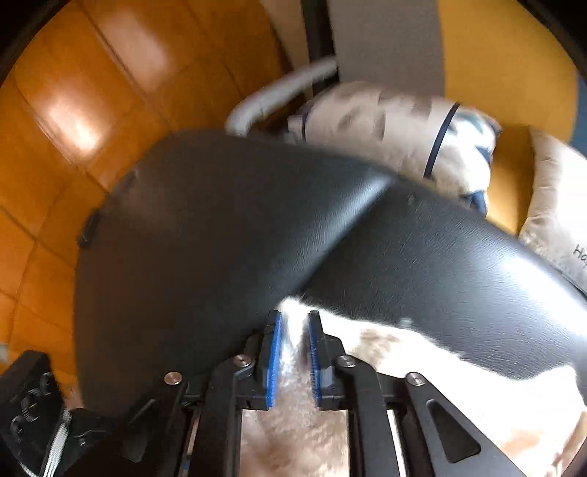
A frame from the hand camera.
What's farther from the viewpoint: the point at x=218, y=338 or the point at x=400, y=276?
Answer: the point at x=218, y=338
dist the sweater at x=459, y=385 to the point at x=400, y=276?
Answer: roughly 9.0 centimetres
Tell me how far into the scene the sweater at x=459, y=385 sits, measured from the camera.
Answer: roughly 9.5 centimetres
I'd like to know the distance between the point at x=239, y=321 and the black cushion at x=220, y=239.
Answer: roughly 10.1 centimetres
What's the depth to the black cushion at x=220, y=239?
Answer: roughly 23.9 centimetres
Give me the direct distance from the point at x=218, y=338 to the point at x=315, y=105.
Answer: roughly 59.1 centimetres
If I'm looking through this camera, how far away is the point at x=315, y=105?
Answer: roughly 50.5 centimetres
